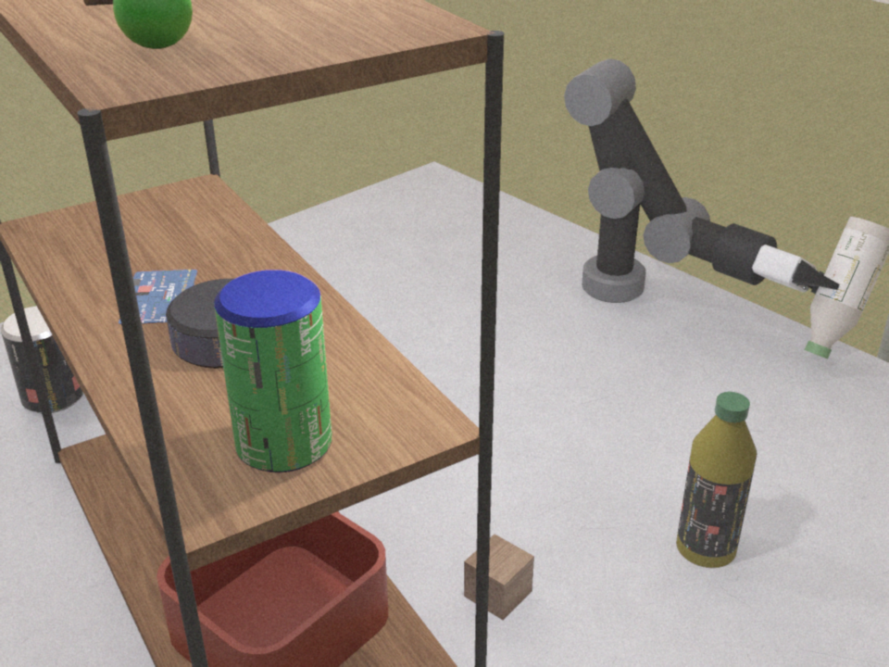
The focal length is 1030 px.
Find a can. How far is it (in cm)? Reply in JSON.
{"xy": [275, 369], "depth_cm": 63.6}
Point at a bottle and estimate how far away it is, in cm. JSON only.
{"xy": [718, 485], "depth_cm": 95.8}
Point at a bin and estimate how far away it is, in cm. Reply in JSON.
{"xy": [287, 597], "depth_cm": 96.0}
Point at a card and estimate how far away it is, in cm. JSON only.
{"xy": [159, 292], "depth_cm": 88.2}
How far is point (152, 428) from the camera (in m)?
0.562
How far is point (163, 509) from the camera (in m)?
0.594
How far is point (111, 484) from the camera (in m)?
1.098
